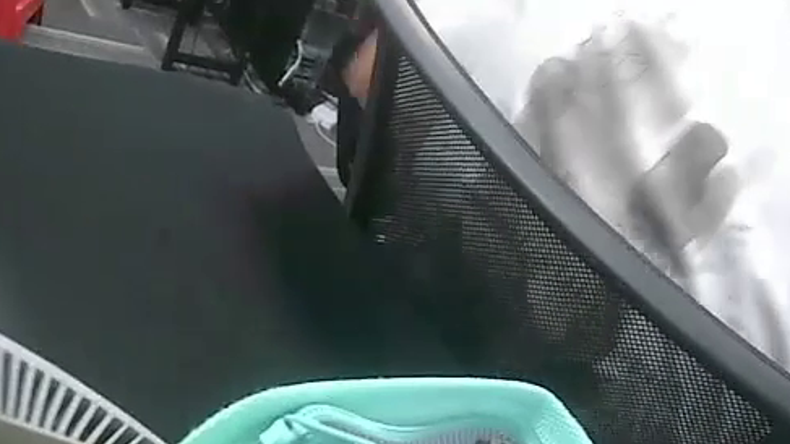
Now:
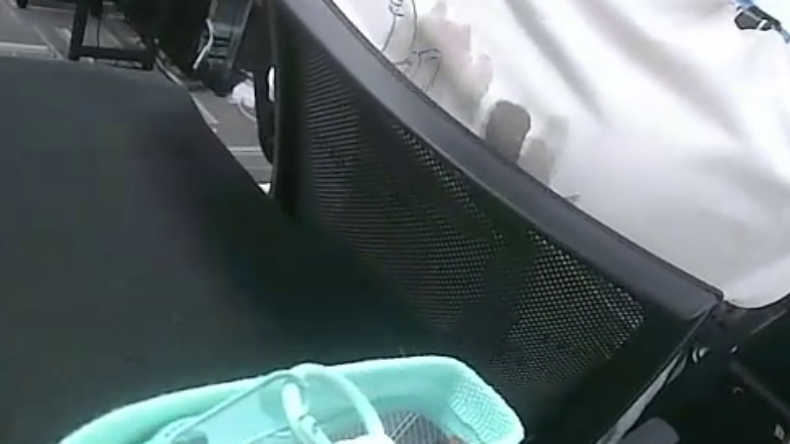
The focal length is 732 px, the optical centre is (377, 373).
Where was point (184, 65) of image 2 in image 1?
[269, 81]
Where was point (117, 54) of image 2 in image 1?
[209, 63]
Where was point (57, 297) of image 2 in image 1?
[152, 291]
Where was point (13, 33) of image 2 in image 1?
[114, 31]
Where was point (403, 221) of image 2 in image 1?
[477, 260]
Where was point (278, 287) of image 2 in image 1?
[351, 308]
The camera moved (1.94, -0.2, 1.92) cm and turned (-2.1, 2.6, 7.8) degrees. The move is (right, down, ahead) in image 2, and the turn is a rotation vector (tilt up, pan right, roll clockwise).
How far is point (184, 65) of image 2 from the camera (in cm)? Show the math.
In image 1: (269, 81)
Lens distortion: small
Without the rotation = (269, 81) rotated by (2.1, -2.6, -7.8) degrees = (191, 67)
Shift in x = 191 - 184 = 7 px, too small to triangulate
Depth ≈ 220.1 cm
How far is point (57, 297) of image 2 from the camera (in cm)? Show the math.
In image 1: (152, 291)
Lens distortion: small
Without the rotation = (152, 291) rotated by (2.1, -2.6, -7.8) degrees = (103, 297)
Shift in x = 103 - 57 = 46 px
Pixels from centre = 103 - 377 = -274 px
Depth = (focal length × move right - pixels from centre × move ahead) / shift = (732 × 1.94 - (-274) × 1.92) / 46 = (1420.08 - (-526.08)) / 46 = 1946.16 / 46 = 42.3 cm
